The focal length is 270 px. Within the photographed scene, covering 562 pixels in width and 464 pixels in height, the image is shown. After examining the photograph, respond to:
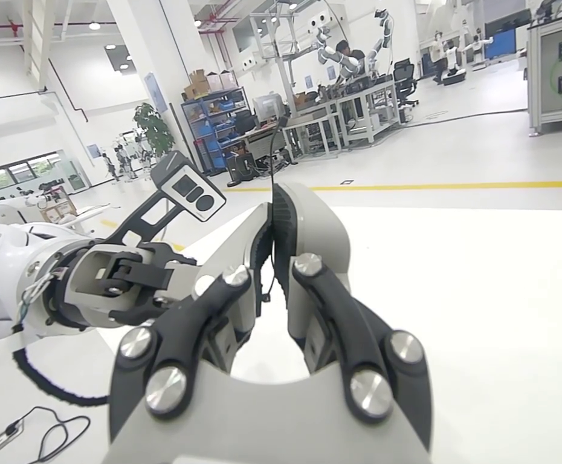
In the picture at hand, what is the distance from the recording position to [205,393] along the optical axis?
0.07 metres

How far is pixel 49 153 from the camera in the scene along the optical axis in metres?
5.68

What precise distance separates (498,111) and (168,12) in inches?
199.67

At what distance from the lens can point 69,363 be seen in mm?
1612

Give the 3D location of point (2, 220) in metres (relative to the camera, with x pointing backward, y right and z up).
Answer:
(-2.221, -2.389, 0.109)

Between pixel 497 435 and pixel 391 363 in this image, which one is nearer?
pixel 391 363

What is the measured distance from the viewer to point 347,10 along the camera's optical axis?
5.30 m

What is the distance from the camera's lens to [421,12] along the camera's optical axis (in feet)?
16.04

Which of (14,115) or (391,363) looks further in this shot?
(14,115)

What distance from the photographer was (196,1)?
571.5 centimetres

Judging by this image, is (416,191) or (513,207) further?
(416,191)

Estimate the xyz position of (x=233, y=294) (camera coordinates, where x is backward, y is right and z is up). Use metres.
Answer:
(-0.085, -0.015, -0.018)

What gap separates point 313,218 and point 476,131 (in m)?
3.86

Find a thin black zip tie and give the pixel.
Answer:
(272, 171)

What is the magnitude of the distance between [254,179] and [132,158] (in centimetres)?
364.0

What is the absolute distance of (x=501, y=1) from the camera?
4416 millimetres

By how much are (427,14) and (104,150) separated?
7486 millimetres

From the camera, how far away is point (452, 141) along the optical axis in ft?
9.83
